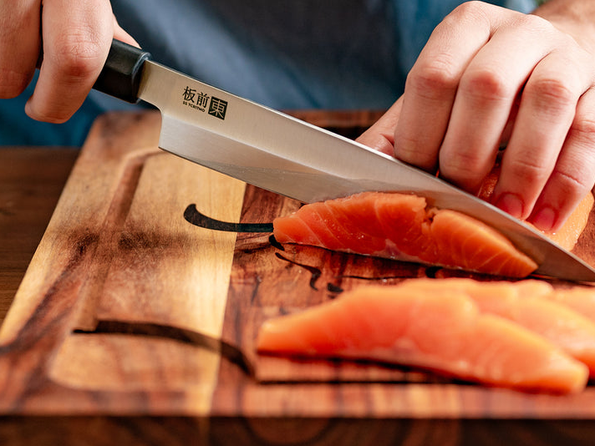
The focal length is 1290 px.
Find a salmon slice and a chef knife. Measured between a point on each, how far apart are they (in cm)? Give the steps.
Salmon slice: at (424, 339), depth ≈ 43.7 cm
Chef knife: at (299, 153), depth ≈ 52.0 cm
Offset in the image plane ≈ 7.6 cm
Depth offset = 52.0 − 43.7 = 8.3 cm
Straight-line distance = √(offset in the image plane² + depth offset²) = √(7.6² + 8.3²) = 11.3 cm
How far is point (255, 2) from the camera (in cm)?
67.3
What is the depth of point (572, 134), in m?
0.489
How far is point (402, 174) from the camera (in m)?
0.505
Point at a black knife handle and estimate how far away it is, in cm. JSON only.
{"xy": [122, 72], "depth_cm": 52.1}
